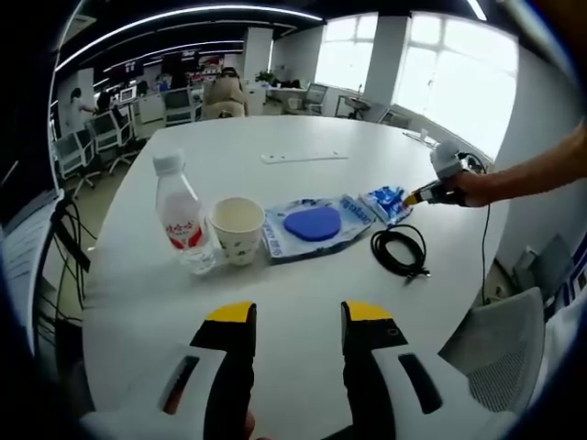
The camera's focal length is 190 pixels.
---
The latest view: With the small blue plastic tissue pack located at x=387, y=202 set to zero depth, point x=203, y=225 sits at -20 cm.
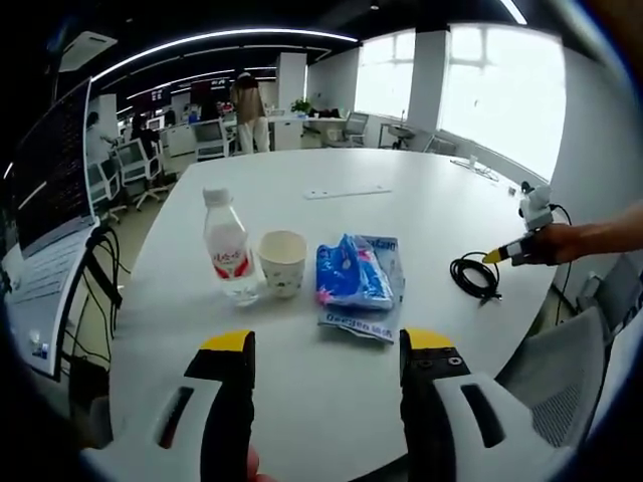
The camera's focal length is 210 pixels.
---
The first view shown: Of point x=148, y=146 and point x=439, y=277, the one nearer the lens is point x=439, y=277.
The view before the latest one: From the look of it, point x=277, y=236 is 30 cm from the camera.
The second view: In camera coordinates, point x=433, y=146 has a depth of 211 cm.
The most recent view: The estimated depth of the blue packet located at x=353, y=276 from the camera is 29 cm.
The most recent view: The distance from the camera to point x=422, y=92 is 236 cm.
